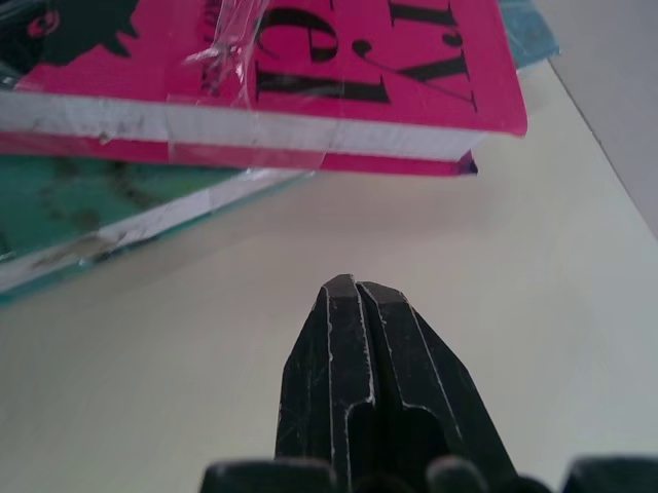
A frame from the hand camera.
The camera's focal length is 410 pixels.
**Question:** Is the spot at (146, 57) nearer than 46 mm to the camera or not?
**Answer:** No

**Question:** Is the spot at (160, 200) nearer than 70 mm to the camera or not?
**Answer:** No

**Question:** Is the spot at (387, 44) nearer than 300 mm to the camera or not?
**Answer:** Yes

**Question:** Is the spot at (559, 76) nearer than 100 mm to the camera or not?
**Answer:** No

